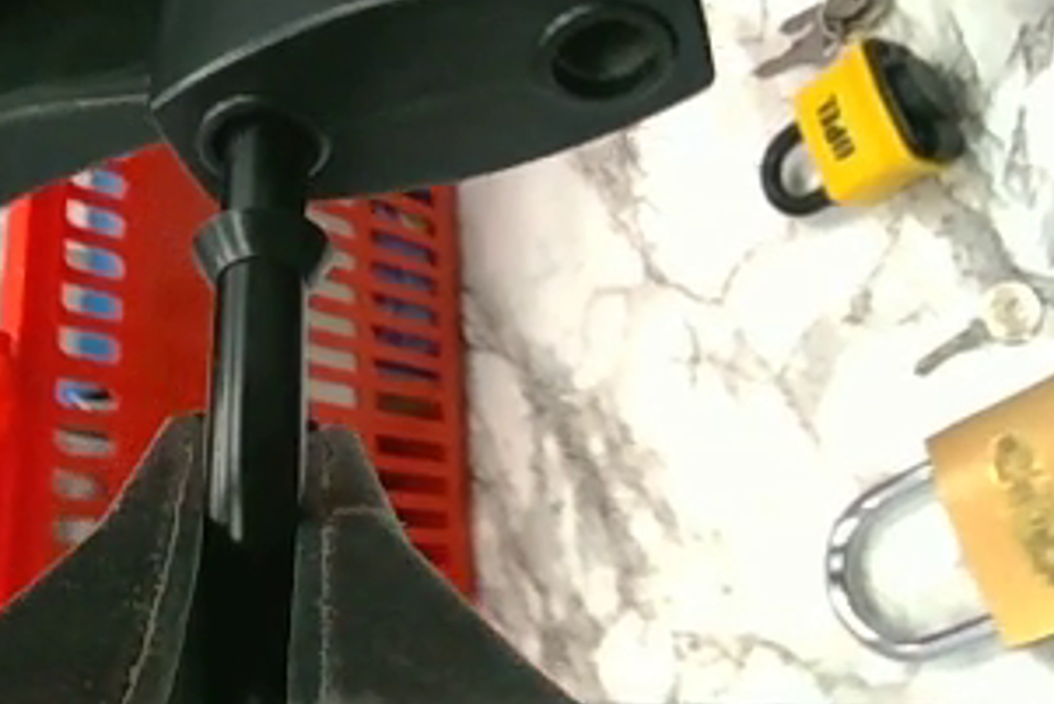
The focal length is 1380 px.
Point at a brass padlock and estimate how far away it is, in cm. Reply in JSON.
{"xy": [1031, 481], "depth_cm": 38.7}
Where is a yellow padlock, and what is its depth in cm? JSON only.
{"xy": [873, 127], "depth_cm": 43.8}
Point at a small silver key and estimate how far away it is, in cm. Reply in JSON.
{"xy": [814, 33], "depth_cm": 49.7}
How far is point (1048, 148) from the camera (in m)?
0.42
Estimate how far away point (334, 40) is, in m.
0.13
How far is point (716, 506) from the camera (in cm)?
49.2
